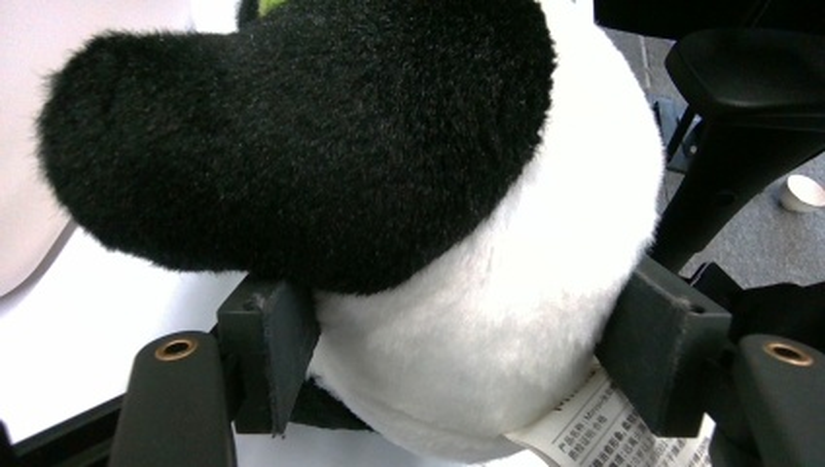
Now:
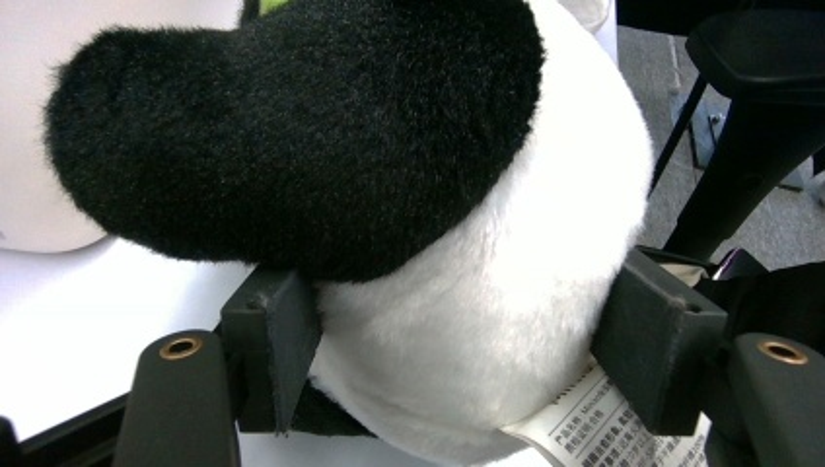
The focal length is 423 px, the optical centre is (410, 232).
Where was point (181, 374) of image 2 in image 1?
on the gripper
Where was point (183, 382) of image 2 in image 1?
on the gripper
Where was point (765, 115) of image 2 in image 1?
[741, 136]
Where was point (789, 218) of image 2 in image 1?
[750, 219]
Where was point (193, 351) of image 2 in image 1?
on the gripper
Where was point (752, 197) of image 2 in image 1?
[724, 213]
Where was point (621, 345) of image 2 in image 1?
on the gripper
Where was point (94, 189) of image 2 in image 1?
on the gripper
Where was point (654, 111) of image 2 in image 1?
hidden
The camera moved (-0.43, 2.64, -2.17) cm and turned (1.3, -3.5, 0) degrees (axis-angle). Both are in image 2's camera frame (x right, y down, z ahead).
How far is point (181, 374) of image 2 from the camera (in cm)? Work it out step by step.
In image 1: it moves with the camera, so can't triangulate
Depth by eye ≈ 5.7 cm
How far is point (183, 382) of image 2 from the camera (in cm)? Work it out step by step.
In image 1: it moves with the camera, so can't triangulate
Depth by eye ≈ 5.5 cm
